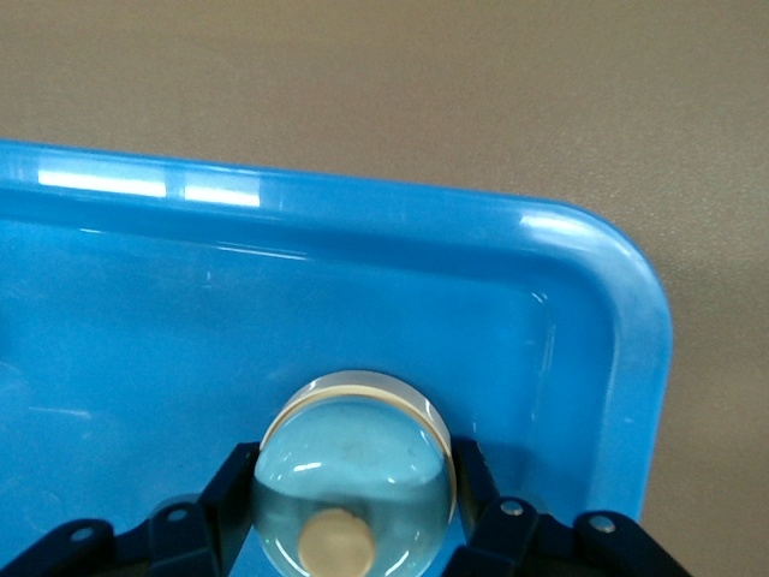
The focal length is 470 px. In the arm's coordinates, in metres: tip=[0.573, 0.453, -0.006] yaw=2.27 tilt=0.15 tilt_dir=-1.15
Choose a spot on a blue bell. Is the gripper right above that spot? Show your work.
Blue bell: at (356, 445)
Spot straight below the gripper: (356, 459)
Error right in the picture ≈ 0.009 m
Error up in the picture ≈ 0.021 m
Picture right, in the arm's axes = (cos(yaw), sin(yaw)) = (cos(2.27), sin(2.27)) = (-0.644, 0.765)
Picture up, in the arm's axes = (-sin(yaw), cos(yaw)) = (-0.765, -0.644)
Move = error right × picture right + error up × picture up = 0.009 × (-0.644, 0.765) + 0.021 × (-0.765, -0.644) = (-0.022, -0.007) m
Target = tip + move = (0.573, 0.453) + (-0.022, -0.007) = (0.551, 0.446) m
Length of the move = √((-0.022)² + (-0.007)²) = 0.023 m
Lined up (within 0.02 m)? 0.023 ≥ 0.02, so no
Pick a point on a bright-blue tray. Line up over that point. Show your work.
Bright-blue tray: at (361, 278)
Spot straight below the gripper: (356, 459)
Error right in the picture ≈ 0.004 m
Error up in the picture ≈ 0.063 m
Picture right, in the arm's axes = (cos(yaw), sin(yaw)) = (cos(2.27), sin(2.27)) = (-0.644, 0.765)
Picture up, in the arm's axes = (-sin(yaw), cos(yaw)) = (-0.765, -0.644)
Move = error right × picture right + error up × picture up = 0.004 × (-0.644, 0.765) + 0.063 × (-0.765, -0.644) = (-0.051, -0.038) m
Target = tip + move = (0.573, 0.453) + (-0.051, -0.038) = (0.522, 0.415) m
Length of the move = √((-0.051)² + (-0.038)²) = 0.064 m
Lined up before moving (within 0.02 m)? 0.064 ≥ 0.02, so no
